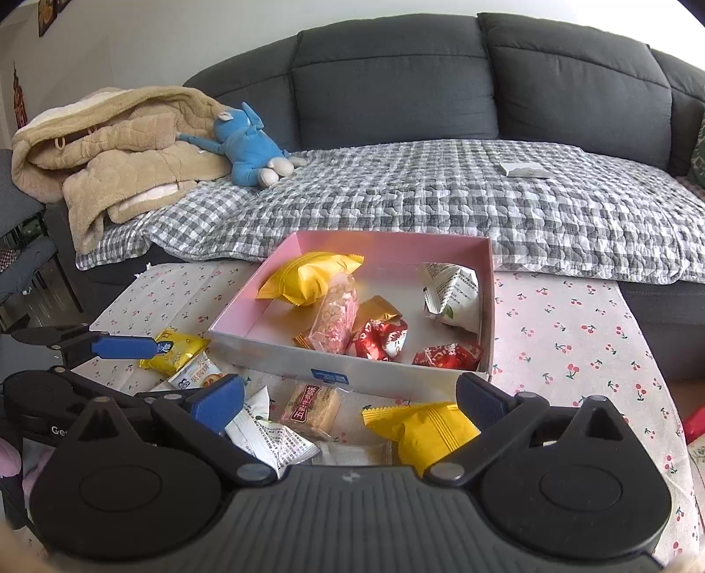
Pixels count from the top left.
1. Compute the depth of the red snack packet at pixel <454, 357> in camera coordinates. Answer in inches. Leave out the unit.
9.7
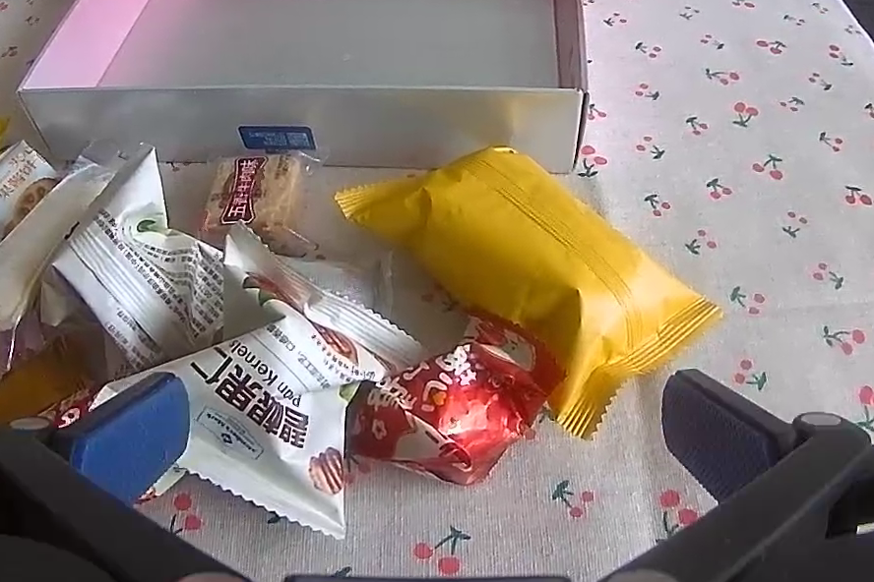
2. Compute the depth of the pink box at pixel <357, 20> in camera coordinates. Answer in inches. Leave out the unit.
15.0
